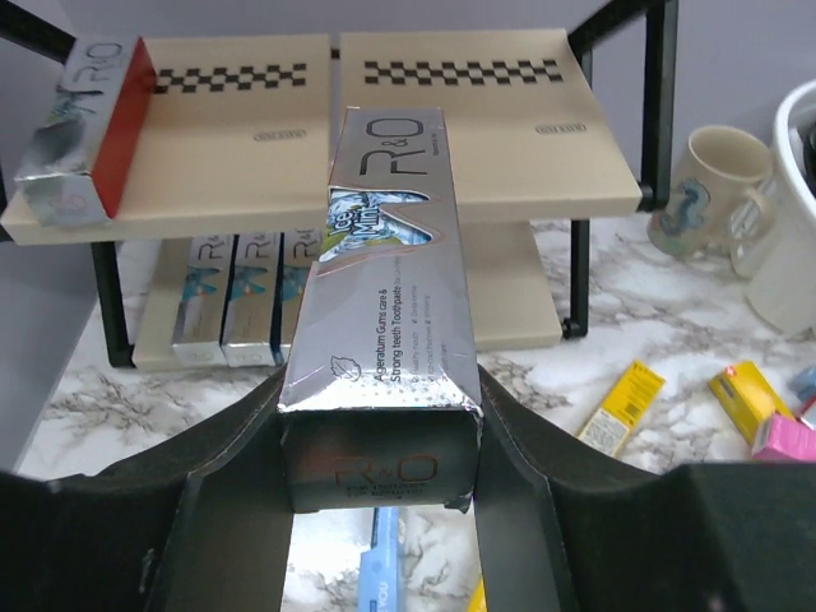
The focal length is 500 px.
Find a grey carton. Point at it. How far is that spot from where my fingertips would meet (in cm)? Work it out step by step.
Where the fingertips would meet: pixel (389, 375), depth ≈ 14.9 cm
Grey carton: pixel (380, 395), depth ≈ 10.9 cm
Forward = object depth - fingertip depth = 10.9 - 14.9 = -4.0 cm
Right of the fingertips ≈ 0.0 cm
Down from the fingertips ≈ -0.1 cm
Distance = √(forward² + right² + down²) = √((-4.0)² + 0.0² + (-0.1)²) = 4.0 cm
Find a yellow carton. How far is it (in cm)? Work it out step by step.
Position in the image: (741, 388)
Edges: (729, 413), (769, 386)
Size in the image = √((769 - 729)² + (413 - 386)²) = 48 px
Actual size ≈ 4.7 cm
Distance = focal length · actual size / size in the image = 500 · 4.7 / 48 = 49.0 cm
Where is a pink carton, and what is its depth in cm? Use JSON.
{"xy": [783, 439], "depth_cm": 45.0}
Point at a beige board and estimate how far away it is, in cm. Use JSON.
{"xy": [231, 160], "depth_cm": 38.8}
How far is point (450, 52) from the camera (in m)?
0.483
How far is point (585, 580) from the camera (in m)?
0.051
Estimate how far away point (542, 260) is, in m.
0.638
